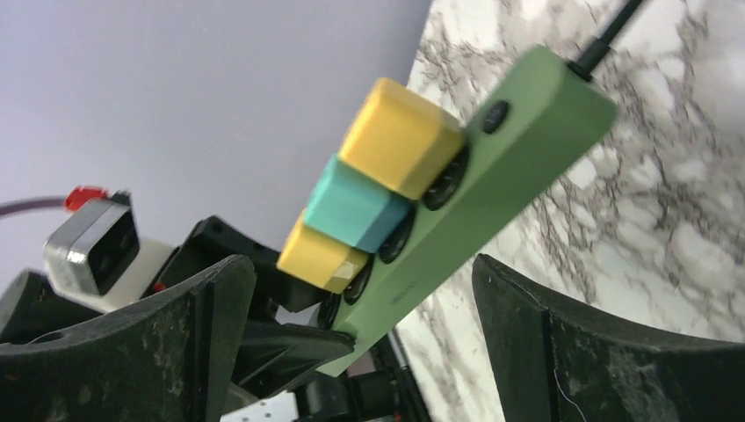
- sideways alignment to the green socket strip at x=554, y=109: Right 6.6 cm
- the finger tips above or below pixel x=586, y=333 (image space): Above
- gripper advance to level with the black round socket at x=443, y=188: 3.9 cm
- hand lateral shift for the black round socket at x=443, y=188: Right 3.7 cm
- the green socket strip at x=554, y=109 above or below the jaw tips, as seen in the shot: Above
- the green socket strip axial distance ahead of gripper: 2.8 cm
